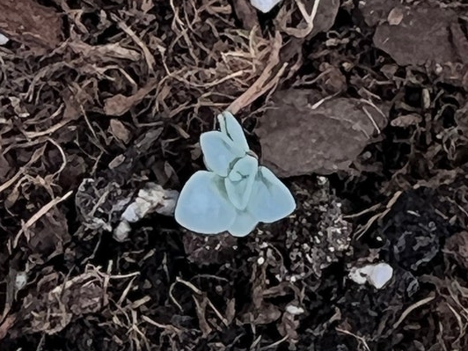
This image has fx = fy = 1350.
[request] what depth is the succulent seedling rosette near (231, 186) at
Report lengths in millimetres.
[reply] 185 millimetres
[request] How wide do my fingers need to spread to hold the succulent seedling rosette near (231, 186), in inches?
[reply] 0.7 inches
